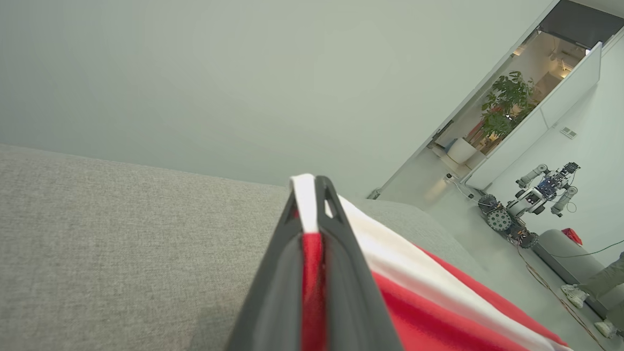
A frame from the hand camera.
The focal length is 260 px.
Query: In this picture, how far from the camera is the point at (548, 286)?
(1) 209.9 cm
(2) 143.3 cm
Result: (1)
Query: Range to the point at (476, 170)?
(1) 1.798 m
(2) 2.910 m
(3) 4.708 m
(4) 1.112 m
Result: (2)
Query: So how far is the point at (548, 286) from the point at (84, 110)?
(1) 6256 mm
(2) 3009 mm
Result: (2)
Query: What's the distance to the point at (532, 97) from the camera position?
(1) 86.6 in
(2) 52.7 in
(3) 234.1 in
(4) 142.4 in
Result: (4)
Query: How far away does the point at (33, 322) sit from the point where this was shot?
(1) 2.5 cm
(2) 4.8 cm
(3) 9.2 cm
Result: (3)
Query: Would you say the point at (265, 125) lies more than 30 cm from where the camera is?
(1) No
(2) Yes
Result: (2)
